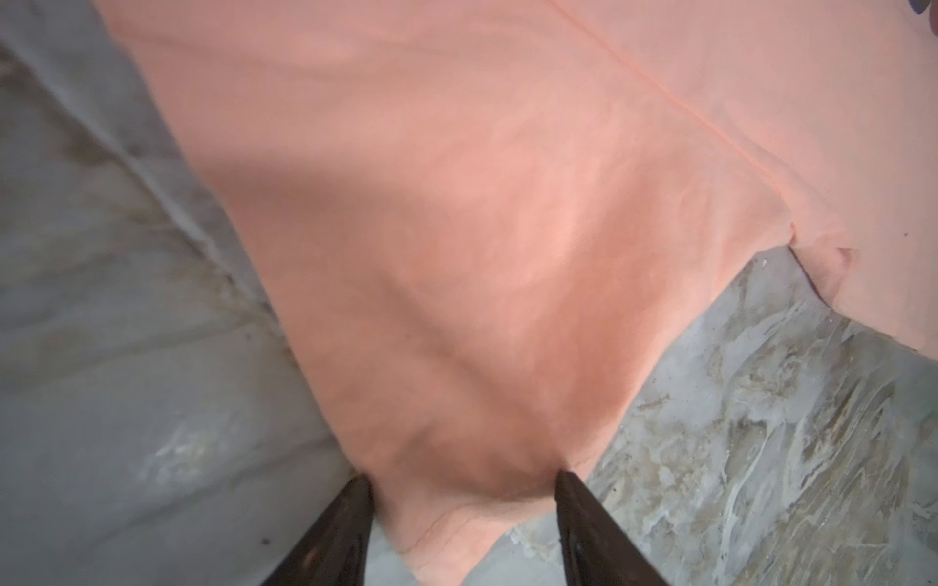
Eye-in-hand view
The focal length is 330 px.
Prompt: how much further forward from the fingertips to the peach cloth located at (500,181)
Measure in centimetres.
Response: 3.4

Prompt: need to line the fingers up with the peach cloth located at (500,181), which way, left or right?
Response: right

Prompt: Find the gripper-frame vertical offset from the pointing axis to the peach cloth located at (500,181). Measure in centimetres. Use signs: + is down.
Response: -7.6

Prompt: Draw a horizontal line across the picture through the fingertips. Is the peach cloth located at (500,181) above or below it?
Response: above

